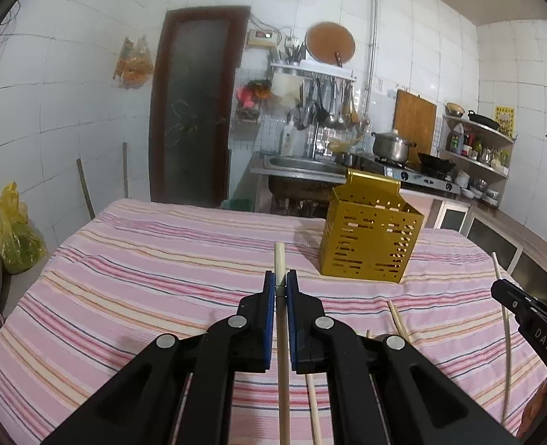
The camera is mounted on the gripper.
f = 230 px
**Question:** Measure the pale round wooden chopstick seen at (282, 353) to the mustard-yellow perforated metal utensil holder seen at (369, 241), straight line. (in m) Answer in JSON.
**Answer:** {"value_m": 0.277}

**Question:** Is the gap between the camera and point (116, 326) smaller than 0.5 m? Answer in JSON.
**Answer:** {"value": true}

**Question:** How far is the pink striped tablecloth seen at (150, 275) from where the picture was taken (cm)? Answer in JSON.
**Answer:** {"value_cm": 29.8}

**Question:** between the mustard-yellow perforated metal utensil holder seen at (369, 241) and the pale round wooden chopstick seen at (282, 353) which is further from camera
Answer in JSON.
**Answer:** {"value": "mustard-yellow perforated metal utensil holder"}

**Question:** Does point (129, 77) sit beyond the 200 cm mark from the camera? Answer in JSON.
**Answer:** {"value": false}

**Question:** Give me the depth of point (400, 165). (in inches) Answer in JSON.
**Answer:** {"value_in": 49.5}

